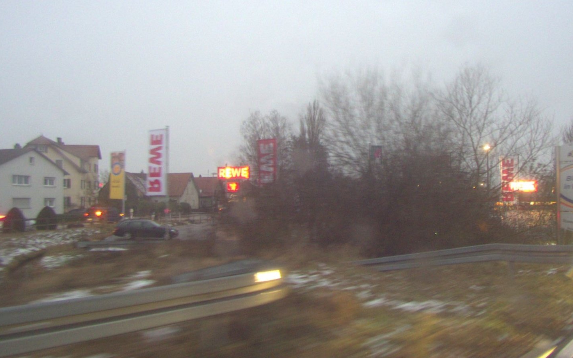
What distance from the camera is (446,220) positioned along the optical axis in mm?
10857

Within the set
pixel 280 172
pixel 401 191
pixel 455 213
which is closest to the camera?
pixel 455 213

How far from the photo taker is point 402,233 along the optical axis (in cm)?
1135

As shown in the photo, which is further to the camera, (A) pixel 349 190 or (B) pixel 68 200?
(B) pixel 68 200

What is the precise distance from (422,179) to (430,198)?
4.70 feet

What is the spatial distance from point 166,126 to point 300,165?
1378 centimetres

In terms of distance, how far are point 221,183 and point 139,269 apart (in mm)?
4580

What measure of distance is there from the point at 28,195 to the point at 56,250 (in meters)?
34.3

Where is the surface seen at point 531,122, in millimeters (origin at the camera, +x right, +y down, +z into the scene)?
(11251, -2488, 17649)

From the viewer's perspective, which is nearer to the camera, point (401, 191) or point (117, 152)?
point (401, 191)

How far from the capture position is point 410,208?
13.2 meters

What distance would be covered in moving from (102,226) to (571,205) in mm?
39576

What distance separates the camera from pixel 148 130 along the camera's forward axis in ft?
85.1

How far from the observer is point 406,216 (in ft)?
38.2

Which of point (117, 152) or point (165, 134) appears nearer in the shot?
point (165, 134)

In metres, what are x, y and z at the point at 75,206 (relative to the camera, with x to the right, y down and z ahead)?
(-34.99, 4.53, 68.42)

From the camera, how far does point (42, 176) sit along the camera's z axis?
2218 inches

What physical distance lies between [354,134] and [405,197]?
244 cm

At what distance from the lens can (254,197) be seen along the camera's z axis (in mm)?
14442

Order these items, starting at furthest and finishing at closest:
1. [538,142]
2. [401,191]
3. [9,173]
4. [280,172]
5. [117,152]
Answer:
[9,173] > [117,152] > [538,142] > [280,172] > [401,191]

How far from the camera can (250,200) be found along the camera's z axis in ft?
45.5

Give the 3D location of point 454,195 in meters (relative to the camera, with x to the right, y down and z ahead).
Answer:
(4.32, 0.39, 9.93)

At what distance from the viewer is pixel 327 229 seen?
13.7 metres
